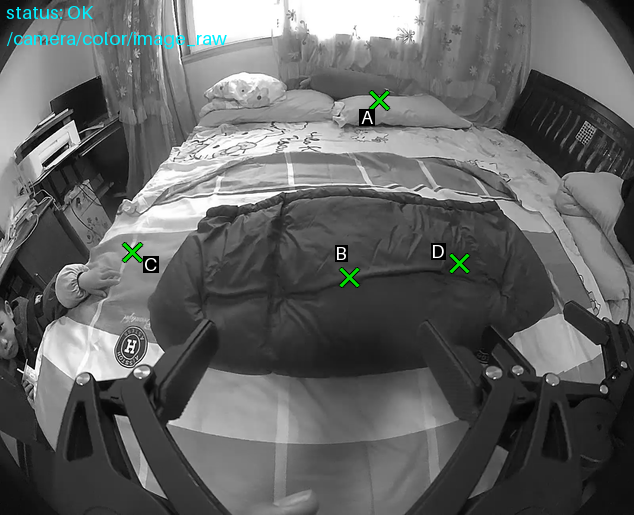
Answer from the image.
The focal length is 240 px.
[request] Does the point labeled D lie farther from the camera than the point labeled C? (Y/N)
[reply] N.
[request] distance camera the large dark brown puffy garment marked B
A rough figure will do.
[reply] 10 in.
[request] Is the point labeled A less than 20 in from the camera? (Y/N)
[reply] N.
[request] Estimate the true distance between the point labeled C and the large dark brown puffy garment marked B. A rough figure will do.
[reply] 19 in.
